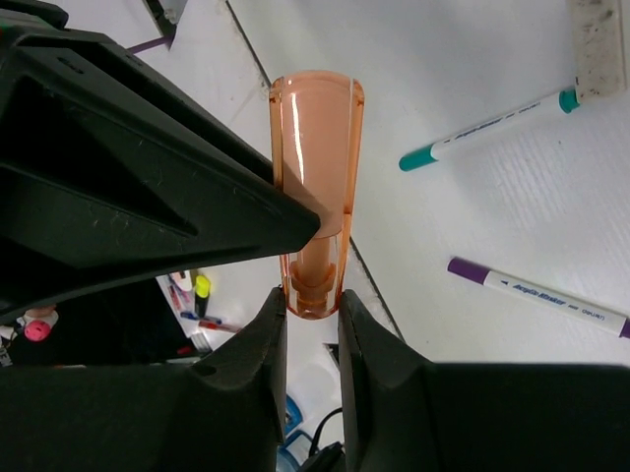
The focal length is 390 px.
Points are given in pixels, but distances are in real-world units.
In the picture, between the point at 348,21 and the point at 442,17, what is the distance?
0.252ft

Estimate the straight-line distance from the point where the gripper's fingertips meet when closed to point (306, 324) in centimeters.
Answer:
35.9

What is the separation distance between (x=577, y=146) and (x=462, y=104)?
0.074 m

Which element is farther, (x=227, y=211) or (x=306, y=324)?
(x=306, y=324)

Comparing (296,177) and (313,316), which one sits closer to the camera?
(296,177)

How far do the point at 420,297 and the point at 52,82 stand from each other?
0.318m

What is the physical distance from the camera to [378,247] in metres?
0.361

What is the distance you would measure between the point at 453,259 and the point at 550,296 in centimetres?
7.3

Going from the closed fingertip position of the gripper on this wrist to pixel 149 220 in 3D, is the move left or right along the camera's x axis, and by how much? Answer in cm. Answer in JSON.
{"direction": "left", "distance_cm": 4.4}

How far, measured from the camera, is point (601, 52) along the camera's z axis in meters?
0.191

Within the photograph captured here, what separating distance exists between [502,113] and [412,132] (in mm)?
66

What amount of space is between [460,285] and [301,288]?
219 mm

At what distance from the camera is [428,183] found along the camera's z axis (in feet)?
0.979

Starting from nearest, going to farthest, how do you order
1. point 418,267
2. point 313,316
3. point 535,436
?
point 535,436 < point 313,316 < point 418,267

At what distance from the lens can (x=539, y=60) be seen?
21.7cm

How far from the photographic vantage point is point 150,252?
0.358 feet

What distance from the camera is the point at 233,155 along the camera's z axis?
0.121 metres

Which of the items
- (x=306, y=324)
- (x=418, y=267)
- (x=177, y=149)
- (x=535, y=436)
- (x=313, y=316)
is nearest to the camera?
(x=535, y=436)

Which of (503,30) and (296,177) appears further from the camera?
(503,30)

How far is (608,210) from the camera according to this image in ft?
0.731

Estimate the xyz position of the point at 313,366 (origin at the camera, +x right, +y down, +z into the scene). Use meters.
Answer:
(-0.012, 0.171, 0.528)

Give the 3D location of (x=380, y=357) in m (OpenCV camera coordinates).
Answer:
(0.012, 0.025, 0.082)

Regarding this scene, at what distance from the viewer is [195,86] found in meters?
0.456

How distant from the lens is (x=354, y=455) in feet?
0.210

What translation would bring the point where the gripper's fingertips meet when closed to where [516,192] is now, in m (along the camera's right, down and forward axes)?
(0.131, -0.054, 0.106)

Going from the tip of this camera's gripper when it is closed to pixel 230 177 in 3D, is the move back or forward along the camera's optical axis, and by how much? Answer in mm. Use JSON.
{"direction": "back", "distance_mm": 46}

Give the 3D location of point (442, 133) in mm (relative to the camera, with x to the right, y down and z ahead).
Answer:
(86, -77, 275)
